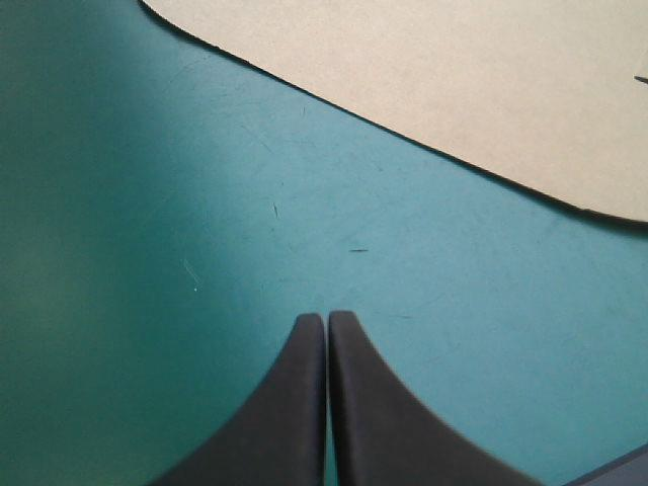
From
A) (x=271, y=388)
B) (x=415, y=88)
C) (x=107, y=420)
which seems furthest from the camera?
(x=415, y=88)

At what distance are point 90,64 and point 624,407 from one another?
0.360 metres

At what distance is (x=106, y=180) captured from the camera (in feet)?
0.956

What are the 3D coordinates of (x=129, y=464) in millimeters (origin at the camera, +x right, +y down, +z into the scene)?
(-84, 109, 223)

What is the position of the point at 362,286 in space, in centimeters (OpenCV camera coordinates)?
(2.2, 3.5, 26.0)

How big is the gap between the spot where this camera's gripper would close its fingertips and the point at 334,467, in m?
0.126

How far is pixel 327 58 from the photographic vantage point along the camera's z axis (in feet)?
1.097

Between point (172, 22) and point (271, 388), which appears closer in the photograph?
point (271, 388)

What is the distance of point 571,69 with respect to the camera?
12.82 inches

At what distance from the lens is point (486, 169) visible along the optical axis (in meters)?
0.292

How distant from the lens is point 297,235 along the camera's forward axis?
10.77 inches

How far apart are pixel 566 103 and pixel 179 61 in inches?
9.79

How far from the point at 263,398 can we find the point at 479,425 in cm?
18.0

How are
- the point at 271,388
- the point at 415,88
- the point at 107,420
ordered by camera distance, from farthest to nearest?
the point at 415,88
the point at 107,420
the point at 271,388

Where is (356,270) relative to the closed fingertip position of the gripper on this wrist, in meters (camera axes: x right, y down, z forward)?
(0.018, -0.004, 0.144)

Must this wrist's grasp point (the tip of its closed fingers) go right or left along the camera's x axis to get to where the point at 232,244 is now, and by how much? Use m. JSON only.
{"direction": "left", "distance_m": 0.049}

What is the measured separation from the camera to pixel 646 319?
0.821 feet

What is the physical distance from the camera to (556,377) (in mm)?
238

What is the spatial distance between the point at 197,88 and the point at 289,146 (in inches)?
2.95

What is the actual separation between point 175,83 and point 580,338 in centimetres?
27.5

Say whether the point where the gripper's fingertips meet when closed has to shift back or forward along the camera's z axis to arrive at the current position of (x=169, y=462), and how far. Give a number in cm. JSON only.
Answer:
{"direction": "forward", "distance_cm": 10.3}

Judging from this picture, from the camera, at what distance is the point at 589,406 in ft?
0.759

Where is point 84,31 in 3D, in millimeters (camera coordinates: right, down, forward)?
(-161, -128, 346)

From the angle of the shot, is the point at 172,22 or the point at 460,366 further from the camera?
the point at 172,22

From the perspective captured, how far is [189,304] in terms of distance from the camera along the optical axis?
256mm

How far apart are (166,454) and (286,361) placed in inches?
6.51

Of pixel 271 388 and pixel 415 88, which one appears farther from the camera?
pixel 415 88
